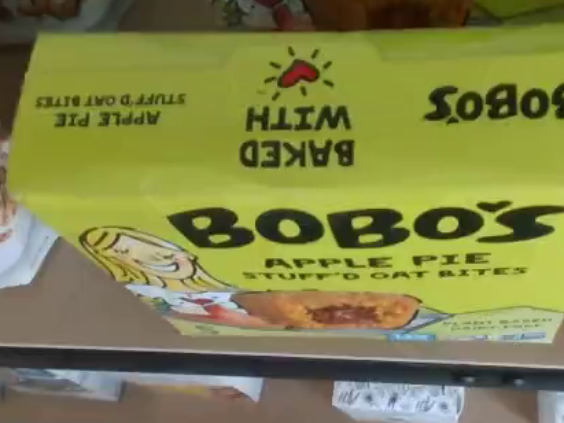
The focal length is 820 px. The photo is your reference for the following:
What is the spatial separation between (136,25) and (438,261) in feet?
0.773

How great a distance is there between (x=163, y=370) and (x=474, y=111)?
25.7cm

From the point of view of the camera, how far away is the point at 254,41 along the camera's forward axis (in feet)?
0.711

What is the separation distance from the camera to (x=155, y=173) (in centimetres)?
21.1

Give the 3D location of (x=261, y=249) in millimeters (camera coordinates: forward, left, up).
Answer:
(233, 6, -11)

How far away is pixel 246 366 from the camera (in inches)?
14.80

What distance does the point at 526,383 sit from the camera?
0.345m

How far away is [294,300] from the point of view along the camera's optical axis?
10.95 inches

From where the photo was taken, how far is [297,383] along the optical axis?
3.263ft

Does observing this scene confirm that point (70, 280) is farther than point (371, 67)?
Yes

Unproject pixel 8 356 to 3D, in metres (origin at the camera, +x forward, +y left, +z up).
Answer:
(0.400, 0.129, -0.069)

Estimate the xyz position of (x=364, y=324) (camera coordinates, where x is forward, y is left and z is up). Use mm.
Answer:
(305, -31, -42)

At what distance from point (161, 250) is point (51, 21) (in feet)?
0.637

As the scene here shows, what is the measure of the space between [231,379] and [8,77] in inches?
19.97

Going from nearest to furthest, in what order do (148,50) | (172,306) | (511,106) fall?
(511,106)
(148,50)
(172,306)

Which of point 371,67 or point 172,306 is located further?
point 172,306

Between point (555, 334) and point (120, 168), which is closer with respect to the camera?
point (120, 168)

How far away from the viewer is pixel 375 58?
8.16 inches

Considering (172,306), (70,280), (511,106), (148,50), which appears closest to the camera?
(511,106)

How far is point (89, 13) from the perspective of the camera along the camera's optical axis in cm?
39.3

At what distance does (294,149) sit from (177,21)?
22.5 centimetres

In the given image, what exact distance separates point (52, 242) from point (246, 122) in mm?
198

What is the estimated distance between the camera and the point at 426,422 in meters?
0.856
